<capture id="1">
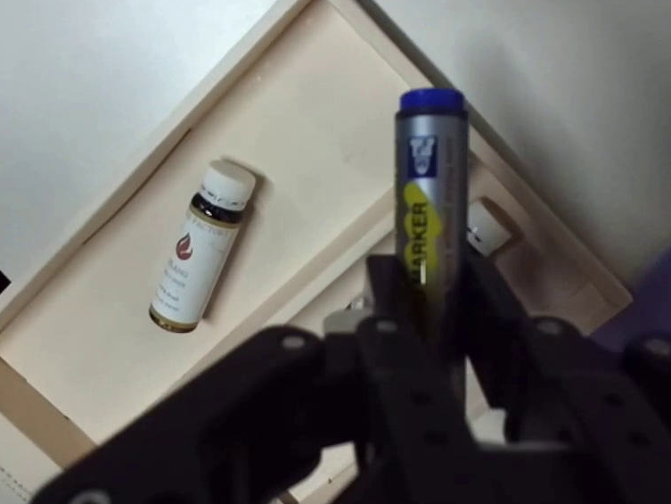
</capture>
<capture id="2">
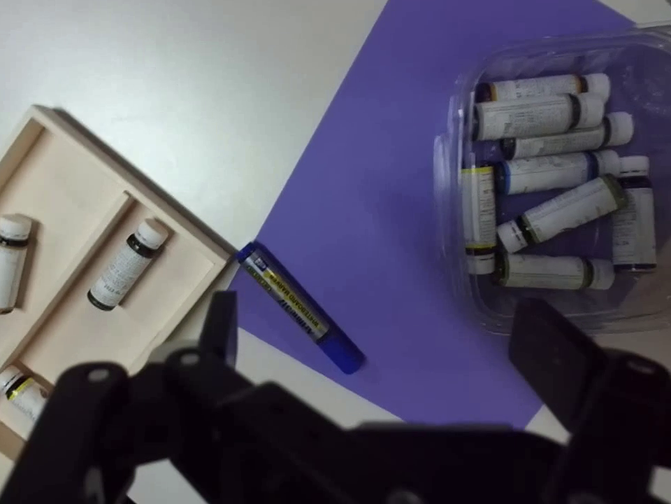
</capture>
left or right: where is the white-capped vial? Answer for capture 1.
Left.
